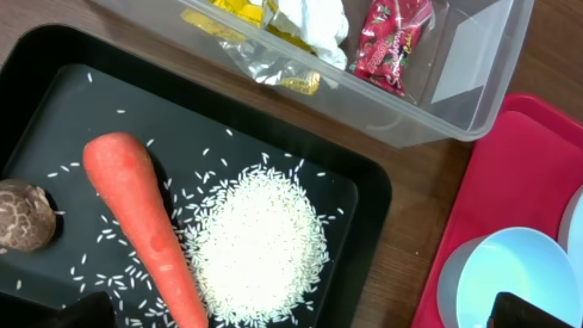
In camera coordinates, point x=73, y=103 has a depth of 11.2 in.
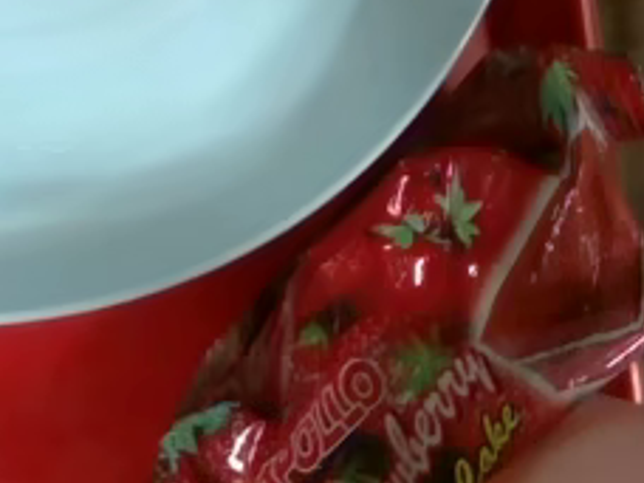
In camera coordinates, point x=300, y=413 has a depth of 5.2 in.
